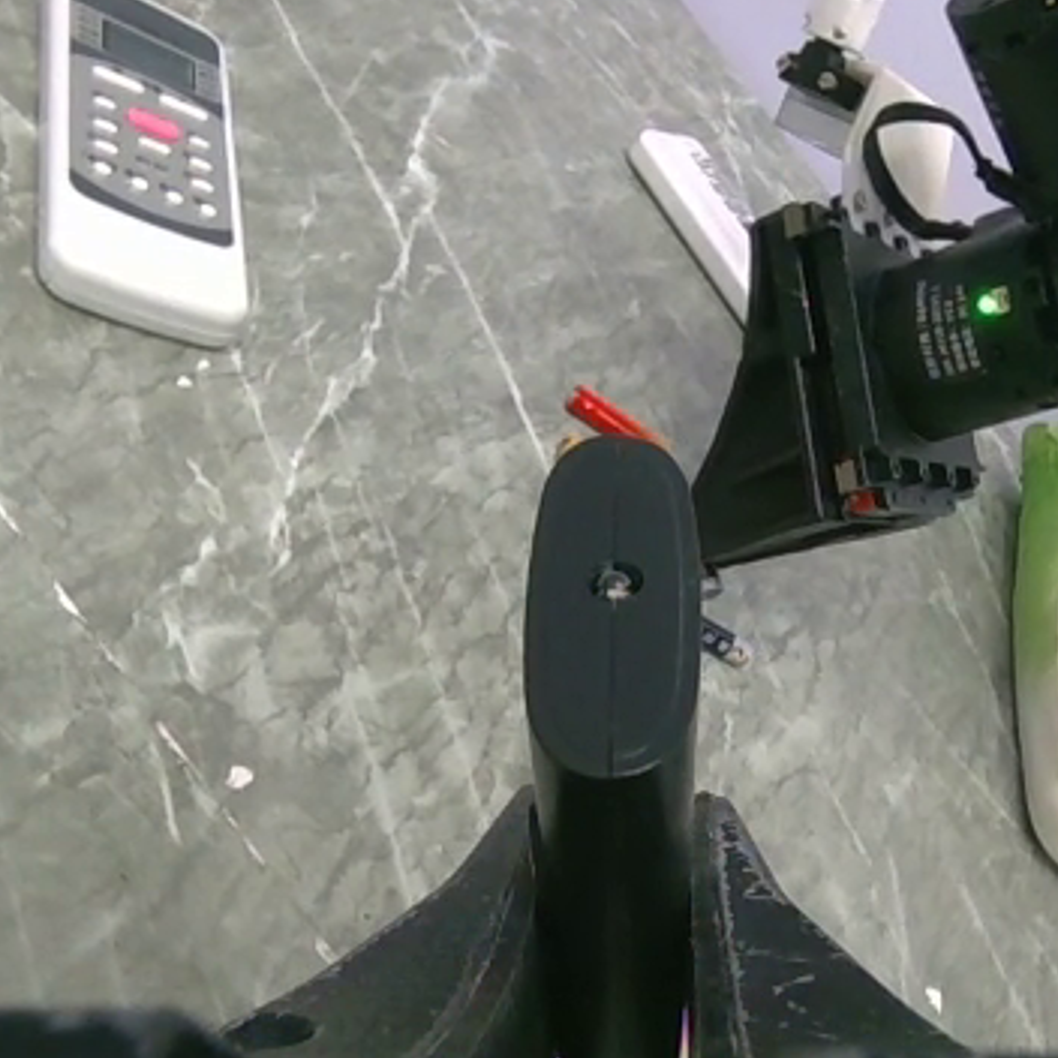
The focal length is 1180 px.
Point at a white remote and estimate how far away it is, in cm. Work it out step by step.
Position in the image: (142, 250)
Edge pixels: (39, 154), (231, 158)
Size in pixels = √((231 - 39)² + (158 - 154)²) = 192 px
Physical size ≈ 5.6 cm
Distance from the camera = focal length · physical size / size in pixels = 1180 · 5.6 / 192 = 34.4 cm
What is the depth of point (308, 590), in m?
0.316
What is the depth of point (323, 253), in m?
0.391
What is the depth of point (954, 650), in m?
0.540
